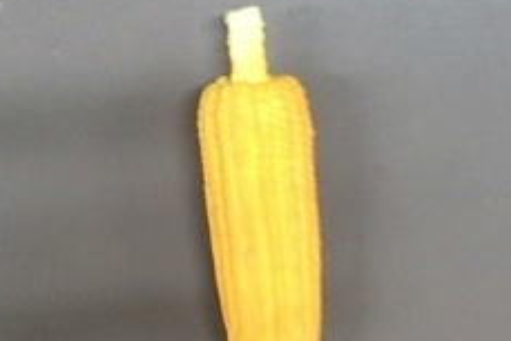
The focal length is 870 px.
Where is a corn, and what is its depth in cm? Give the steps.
Position in the image: (253, 117)
Edges: (210, 234), (317, 227)
Span in pixels = √((317 − 210)² + (234 − 227)²) = 107 px
Actual span ≈ 4.7 cm
Depth = focal length × actual span / span in pixels = 870 × 4.7 / 107 = 38.2 cm
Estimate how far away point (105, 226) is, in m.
0.417
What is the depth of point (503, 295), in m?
0.424
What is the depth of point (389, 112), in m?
0.400
